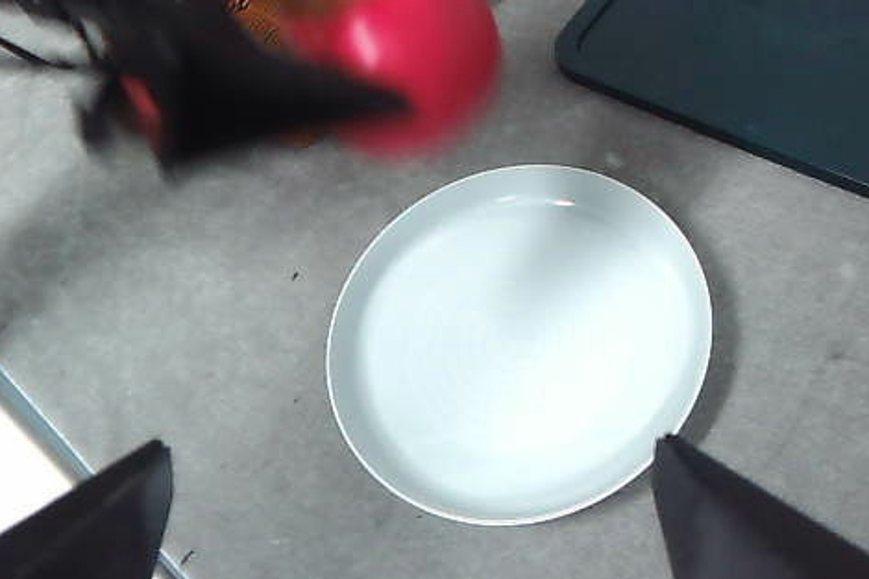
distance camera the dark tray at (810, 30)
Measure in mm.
around 433 millimeters
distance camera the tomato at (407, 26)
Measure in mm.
around 268 millimeters
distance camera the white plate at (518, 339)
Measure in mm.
around 404 millimeters
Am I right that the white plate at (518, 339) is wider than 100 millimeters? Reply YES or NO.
YES
